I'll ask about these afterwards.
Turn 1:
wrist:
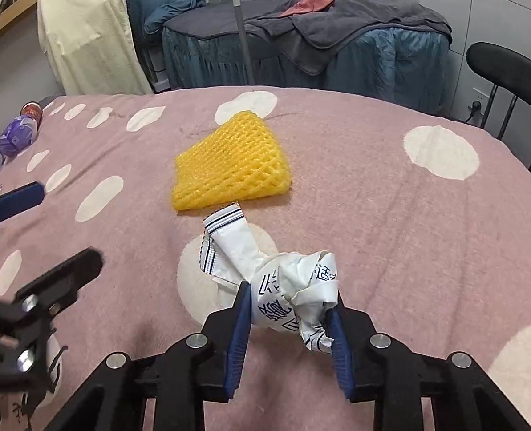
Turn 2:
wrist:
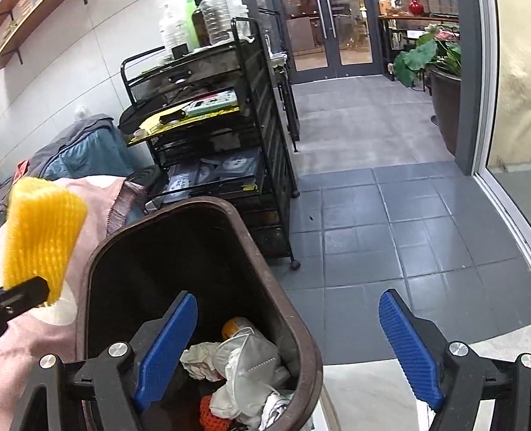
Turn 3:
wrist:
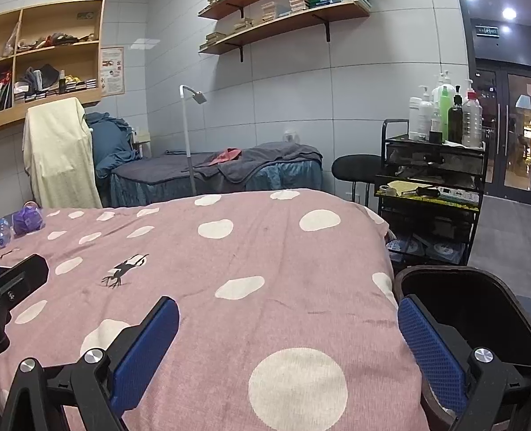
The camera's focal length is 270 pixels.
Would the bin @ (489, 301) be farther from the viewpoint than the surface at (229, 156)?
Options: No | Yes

No

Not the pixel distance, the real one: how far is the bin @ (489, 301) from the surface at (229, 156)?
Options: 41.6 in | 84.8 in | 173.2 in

41.6 in

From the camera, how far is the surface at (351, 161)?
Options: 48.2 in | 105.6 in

48.2 in

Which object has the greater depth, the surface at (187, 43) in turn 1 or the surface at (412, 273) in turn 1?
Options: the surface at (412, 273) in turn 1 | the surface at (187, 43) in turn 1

the surface at (187, 43) in turn 1

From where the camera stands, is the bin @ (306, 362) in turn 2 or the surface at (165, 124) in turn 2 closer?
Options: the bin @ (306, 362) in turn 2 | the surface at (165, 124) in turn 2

the bin @ (306, 362) in turn 2

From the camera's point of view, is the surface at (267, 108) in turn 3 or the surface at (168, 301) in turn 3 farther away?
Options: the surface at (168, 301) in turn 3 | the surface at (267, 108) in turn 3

the surface at (267, 108) in turn 3

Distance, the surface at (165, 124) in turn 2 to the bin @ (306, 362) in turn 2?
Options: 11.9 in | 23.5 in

23.5 in

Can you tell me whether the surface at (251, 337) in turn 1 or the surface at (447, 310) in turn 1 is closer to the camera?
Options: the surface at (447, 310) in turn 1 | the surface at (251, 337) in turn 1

the surface at (447, 310) in turn 1

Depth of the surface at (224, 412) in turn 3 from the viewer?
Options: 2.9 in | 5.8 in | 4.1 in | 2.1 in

5.8 in

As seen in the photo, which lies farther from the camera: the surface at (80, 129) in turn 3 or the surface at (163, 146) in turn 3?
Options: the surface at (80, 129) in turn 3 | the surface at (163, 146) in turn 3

the surface at (163, 146) in turn 3

